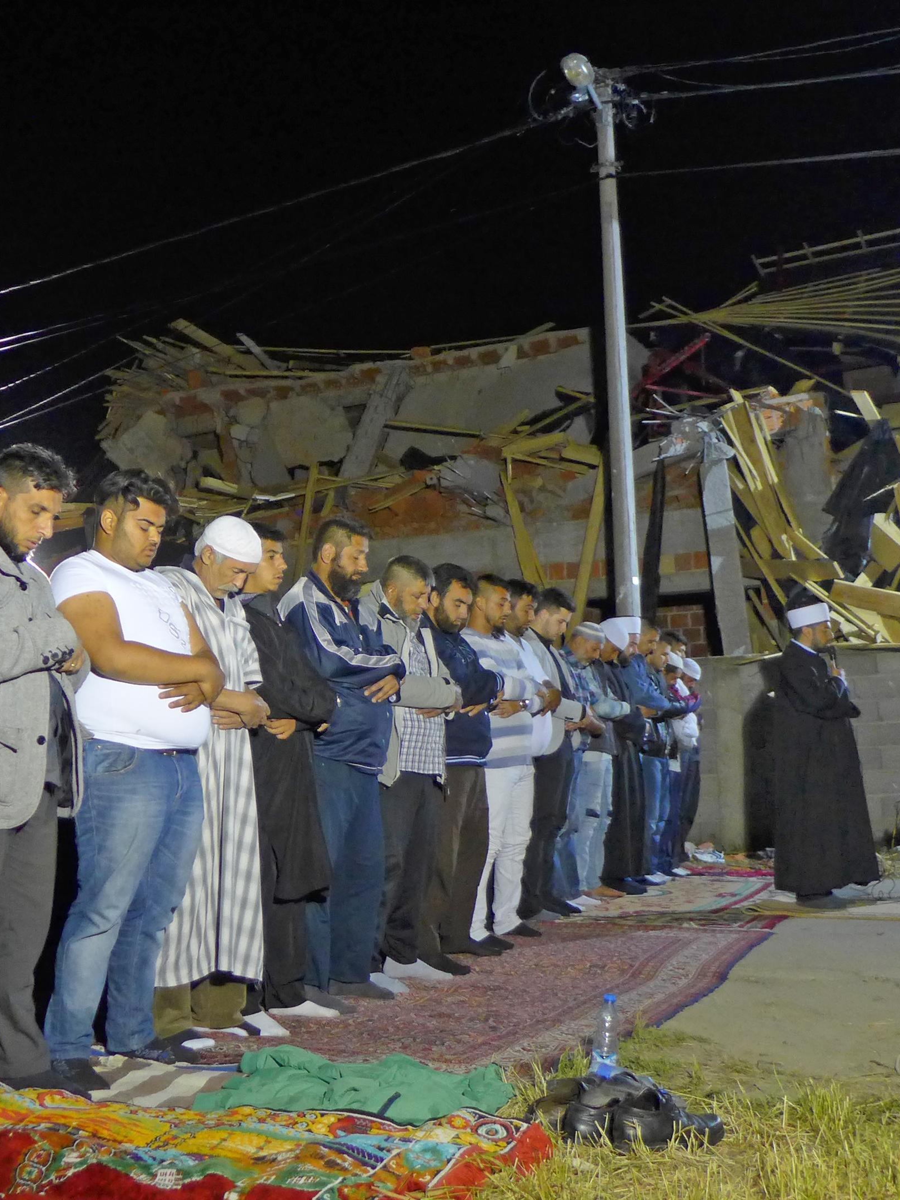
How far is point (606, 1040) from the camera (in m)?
4.07
